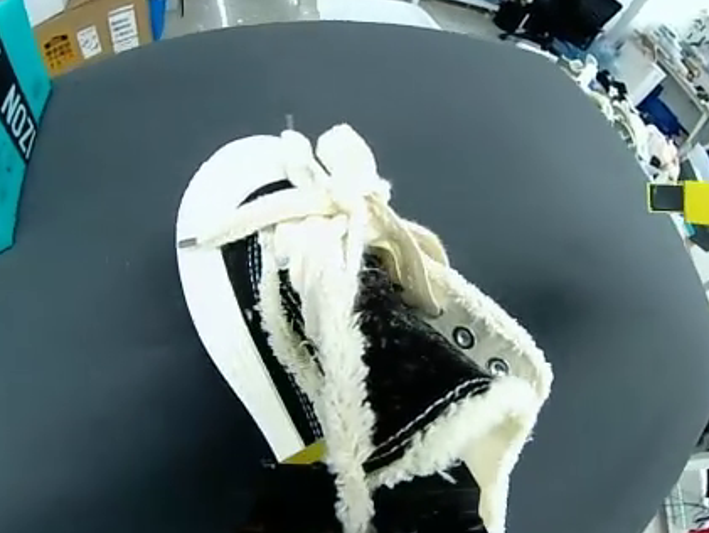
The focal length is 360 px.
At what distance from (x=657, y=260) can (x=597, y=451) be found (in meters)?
0.294

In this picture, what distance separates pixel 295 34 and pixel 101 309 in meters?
0.369

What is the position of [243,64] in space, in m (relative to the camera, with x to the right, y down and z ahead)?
(-0.117, -0.215, 0.320)

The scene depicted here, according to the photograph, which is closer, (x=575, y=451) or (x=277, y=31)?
(x=575, y=451)

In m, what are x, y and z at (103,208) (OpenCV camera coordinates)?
(-0.190, -0.049, 0.220)

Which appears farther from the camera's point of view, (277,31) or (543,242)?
(277,31)

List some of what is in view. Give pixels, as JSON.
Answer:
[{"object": "fluffy tongue", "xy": [335, 328]}, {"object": "shoe", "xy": [470, 349]}]

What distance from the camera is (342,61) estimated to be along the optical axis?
0.353m

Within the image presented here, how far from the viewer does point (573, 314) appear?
0.268 meters

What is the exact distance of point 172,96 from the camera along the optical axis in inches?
11.13

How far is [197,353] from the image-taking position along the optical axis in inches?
7.64

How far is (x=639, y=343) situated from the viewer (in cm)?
27.7

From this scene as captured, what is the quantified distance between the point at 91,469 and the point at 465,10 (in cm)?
349.9

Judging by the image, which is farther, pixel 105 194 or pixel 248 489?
pixel 105 194

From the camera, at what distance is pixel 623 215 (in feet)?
1.191

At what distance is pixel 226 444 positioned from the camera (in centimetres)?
17.5

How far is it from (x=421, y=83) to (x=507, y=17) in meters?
3.128

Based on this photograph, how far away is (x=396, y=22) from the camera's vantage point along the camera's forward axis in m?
0.836
